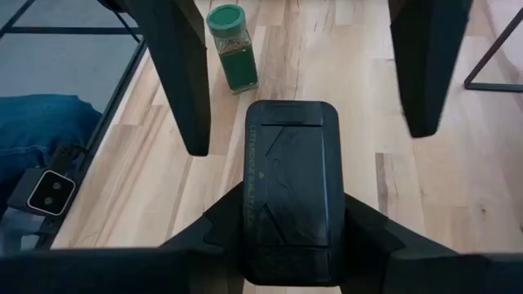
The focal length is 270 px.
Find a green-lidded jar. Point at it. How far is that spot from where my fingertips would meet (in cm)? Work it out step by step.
Where the fingertips would meet: at (288, 194), depth ~ 10.9 cm
Green-lidded jar: at (225, 17), depth ~ 30.1 cm
Ahead = object depth - fingertip depth = 30.1 - 10.9 = 19.2 cm
Right of the fingertips ~ -5.3 cm
Down from the fingertips ~ -16.9 cm
Total distance = sqrt(ahead**2 + right**2 + down**2) = sqrt(19.2**2 + (-5.3)**2 + (-16.9)**2) = 26.1 cm
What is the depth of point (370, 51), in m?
0.395
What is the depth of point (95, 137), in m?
0.375
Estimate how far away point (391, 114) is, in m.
0.339
